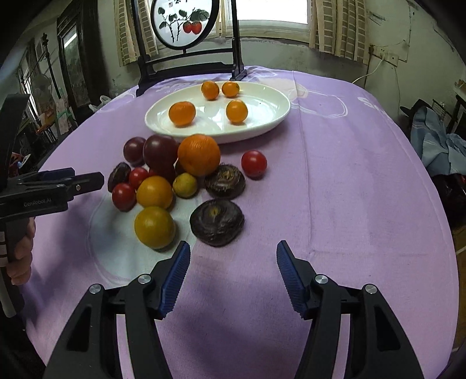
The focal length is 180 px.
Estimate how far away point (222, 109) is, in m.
0.311
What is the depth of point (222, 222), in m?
0.144
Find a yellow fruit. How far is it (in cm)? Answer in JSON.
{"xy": [154, 225], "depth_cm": 13.5}
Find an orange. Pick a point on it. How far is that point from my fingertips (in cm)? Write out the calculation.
Where the fingertips would meet: pixel (235, 248), depth: about 12.9 cm
Orange: pixel (198, 152), depth: about 15.9 cm
Ahead = object depth - fingertip depth = 15.9 - 12.9 = 3.0 cm
Right of the fingertips: about -3.4 cm
Down from the fingertips: about -7.9 cm
Distance = sqrt(ahead^2 + right^2 + down^2) = sqrt(3.0^2 + (-3.4)^2 + (-7.9)^2) = 9.1 cm
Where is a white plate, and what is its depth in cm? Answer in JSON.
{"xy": [267, 105], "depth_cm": 30.9}
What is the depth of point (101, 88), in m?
1.037
